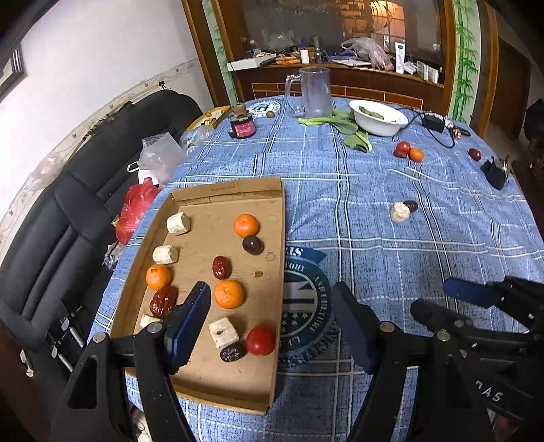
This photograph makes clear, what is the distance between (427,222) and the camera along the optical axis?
26.0cm

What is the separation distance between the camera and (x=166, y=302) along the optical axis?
225 mm

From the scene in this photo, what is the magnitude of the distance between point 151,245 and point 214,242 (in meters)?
0.105

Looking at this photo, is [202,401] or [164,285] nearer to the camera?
[202,401]

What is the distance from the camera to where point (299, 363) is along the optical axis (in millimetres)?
186

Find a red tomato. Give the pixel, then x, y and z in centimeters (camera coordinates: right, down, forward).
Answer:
(260,341), at (-1.0, 10.8, 18.1)

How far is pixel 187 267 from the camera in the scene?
27.3 cm

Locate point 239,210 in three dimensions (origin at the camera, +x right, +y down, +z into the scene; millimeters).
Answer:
(-50, -29, 331)

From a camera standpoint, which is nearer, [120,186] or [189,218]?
[189,218]

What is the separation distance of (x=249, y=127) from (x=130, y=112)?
3.111 ft

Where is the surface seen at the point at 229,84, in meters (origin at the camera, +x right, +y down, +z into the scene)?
(-0.312, -1.085, 1.274)

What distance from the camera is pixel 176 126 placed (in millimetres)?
1070

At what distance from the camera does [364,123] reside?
0.404 meters

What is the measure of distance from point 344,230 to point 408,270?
10.5cm

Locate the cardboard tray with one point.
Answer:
(278, 217)

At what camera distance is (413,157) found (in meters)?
0.345

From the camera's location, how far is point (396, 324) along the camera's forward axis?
0.617ft

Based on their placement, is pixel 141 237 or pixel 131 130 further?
pixel 131 130

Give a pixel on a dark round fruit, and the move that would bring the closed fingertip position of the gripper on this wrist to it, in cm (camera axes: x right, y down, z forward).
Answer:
[252, 244], offset (-2.3, -1.5, 13.2)

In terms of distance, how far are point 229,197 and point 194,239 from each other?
0.092m
